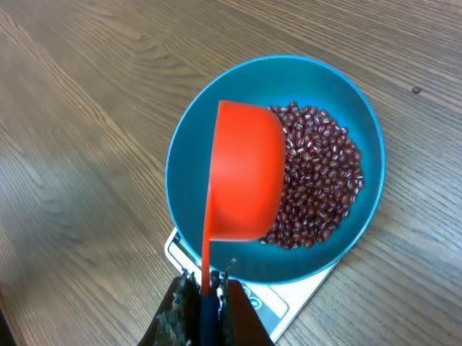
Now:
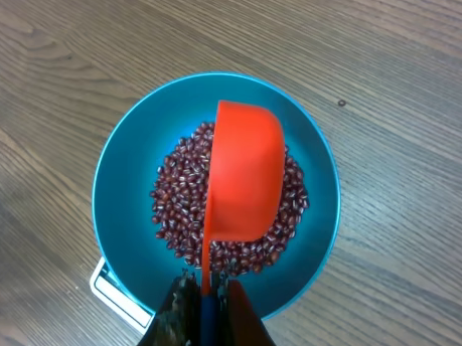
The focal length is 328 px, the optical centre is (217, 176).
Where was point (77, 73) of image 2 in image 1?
[170, 70]
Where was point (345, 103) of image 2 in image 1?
[420, 90]
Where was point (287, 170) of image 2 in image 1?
[343, 152]
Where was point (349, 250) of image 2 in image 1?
[414, 242]
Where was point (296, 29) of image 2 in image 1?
[372, 19]
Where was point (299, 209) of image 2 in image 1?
[354, 189]
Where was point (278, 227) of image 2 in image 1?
[331, 205]
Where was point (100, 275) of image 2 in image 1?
[173, 241]
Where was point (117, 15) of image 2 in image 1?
[207, 19]
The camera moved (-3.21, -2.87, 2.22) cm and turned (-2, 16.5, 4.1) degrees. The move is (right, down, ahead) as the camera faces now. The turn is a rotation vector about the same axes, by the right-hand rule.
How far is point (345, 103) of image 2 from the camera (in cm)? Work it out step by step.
In image 1: (420, 90)
Lens distortion: small
Without the rotation = (420, 90) rotated by (2, -16.5, -4.1) degrees = (302, 79)
Shift in x = 302 - 345 = -43 px
Pixels from centre = 302 - 217 = 85 px
Depth = (focal length * move right - pixels from centre * move ahead) / shift = (328 * (-3.21) - 85 * 2.22) / (-43) = (-1052.88 - 188.7) / (-43) = -1241.58 / (-43) = 28.9 cm
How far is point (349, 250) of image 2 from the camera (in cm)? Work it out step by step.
In image 1: (414, 242)
Lens distortion: small
Without the rotation = (414, 242) rotated by (2, -16.5, -4.1) degrees = (304, 214)
Shift in x = 304 - 349 = -45 px
Pixels from centre = 304 - 217 = 87 px
Depth = (focal length * move right - pixels from centre * move ahead) / shift = (328 * (-3.21) - 87 * 2.22) / (-45) = (-1052.88 - 193.14) / (-45) = -1246.02 / (-45) = 27.7 cm
